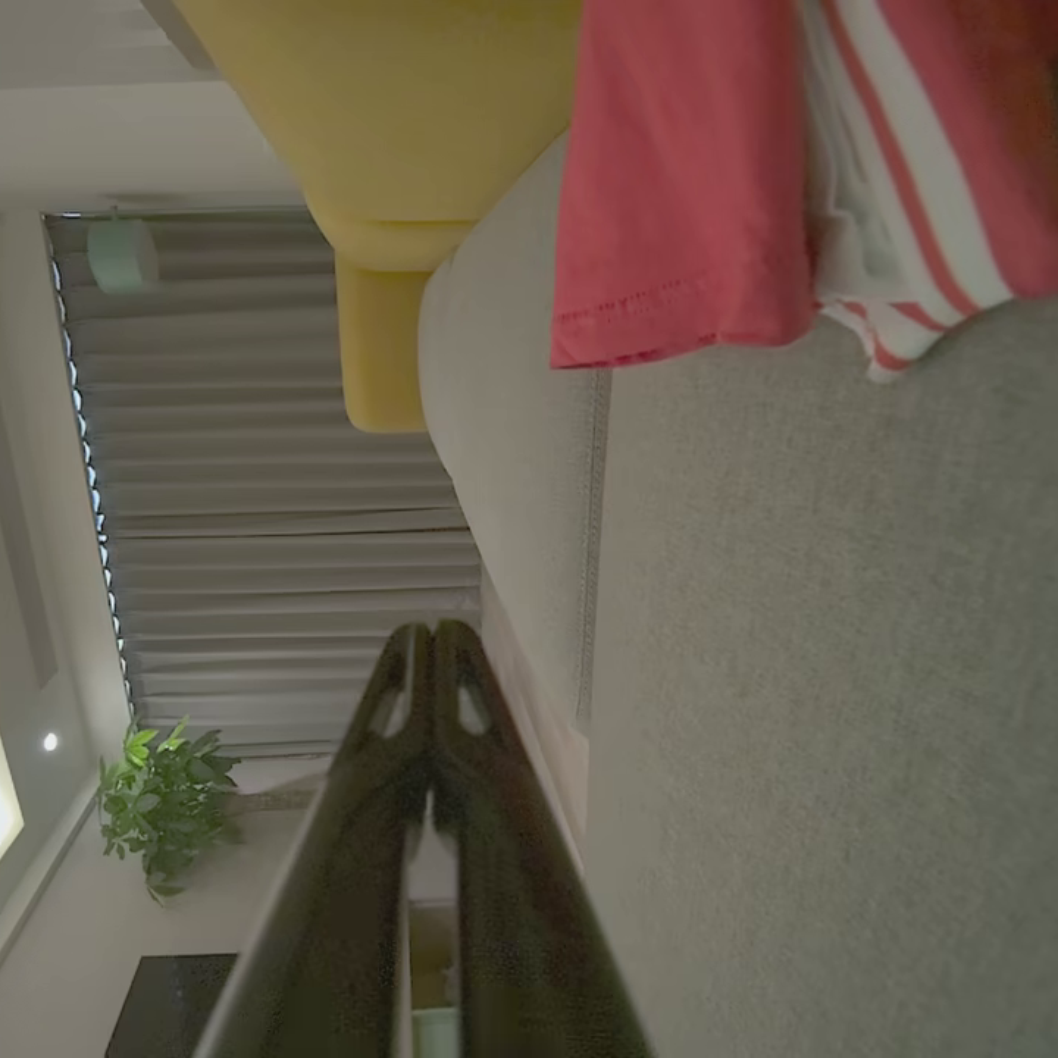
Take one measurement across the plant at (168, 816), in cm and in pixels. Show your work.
Real span ≈ 73.2 cm
Edge pixels: (165, 737), (172, 896)
Apparent span = √((172 − 165)² + (896 − 737)²) = 159 px
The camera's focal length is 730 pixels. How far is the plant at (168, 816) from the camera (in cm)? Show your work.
Distance from the camera = focal length × real span ÷ apparent span = 730 × 73.2 ÷ 159 = 336.1 cm
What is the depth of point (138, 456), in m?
3.678
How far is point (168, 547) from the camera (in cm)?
384.6
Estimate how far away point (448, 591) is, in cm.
396.5
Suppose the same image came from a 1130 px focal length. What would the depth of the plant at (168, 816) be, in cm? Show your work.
Distance from the camera = focal length × real span ÷ apparent span = 1130 × 73.2 ÷ 159 = 520.2 cm
